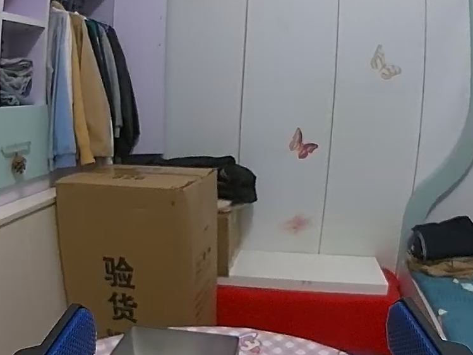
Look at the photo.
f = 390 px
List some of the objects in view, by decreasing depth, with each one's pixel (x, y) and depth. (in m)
black bag: [236, 182], 1.537 m
brown cardboard box: [229, 221], 1.519 m
hanging yellow garment: [93, 96], 1.324 m
brown cardboard box: [137, 245], 1.114 m

